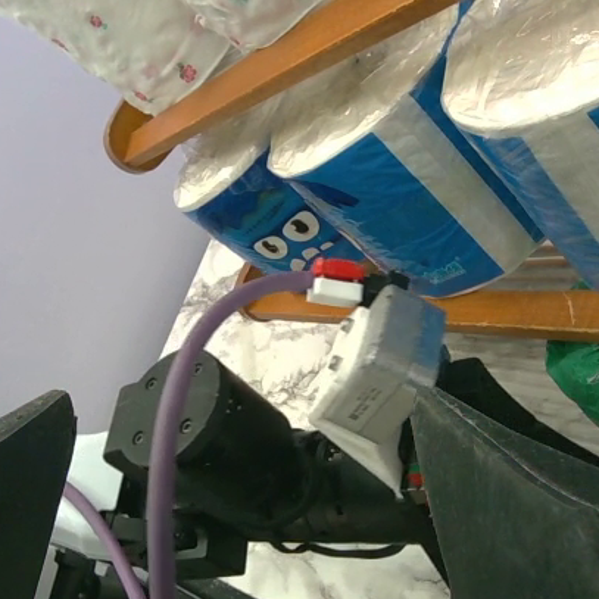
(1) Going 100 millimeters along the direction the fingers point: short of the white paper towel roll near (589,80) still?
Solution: no
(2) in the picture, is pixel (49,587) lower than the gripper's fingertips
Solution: yes
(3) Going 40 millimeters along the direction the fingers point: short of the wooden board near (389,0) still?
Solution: yes
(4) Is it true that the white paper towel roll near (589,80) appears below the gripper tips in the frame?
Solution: no
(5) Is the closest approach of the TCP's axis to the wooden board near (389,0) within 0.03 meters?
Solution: no
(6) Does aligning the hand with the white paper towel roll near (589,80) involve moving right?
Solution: yes
